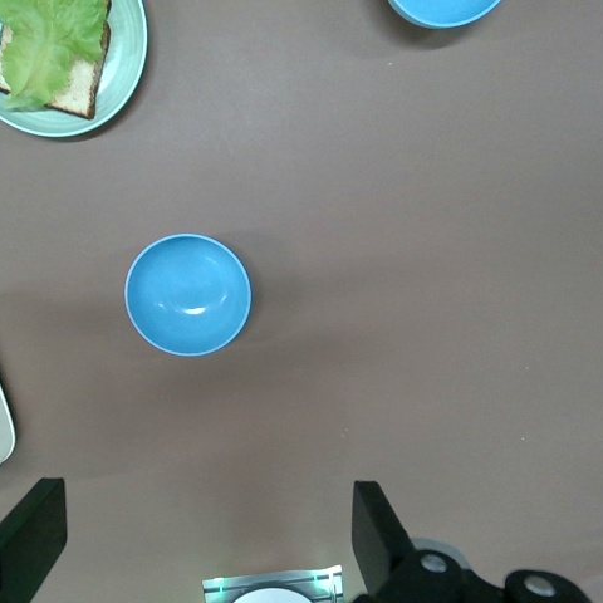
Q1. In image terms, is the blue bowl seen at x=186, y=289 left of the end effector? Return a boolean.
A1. True

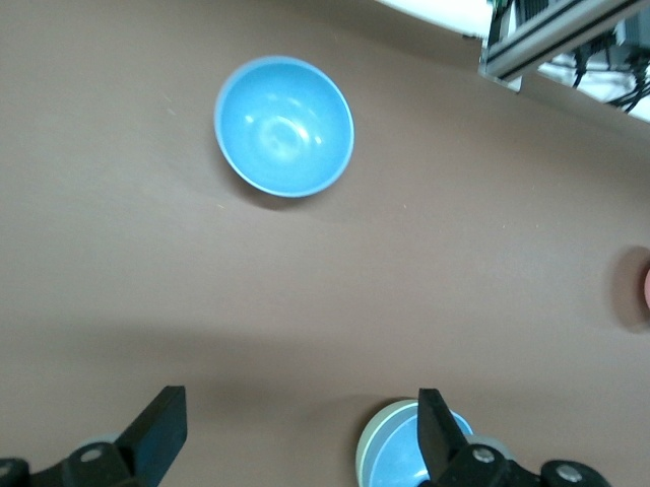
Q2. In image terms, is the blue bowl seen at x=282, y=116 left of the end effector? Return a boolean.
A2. True

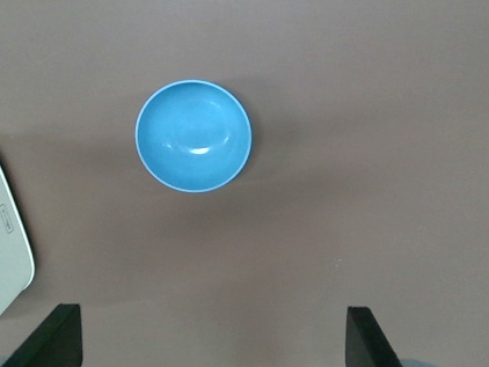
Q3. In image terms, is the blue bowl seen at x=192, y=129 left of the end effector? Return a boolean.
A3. True

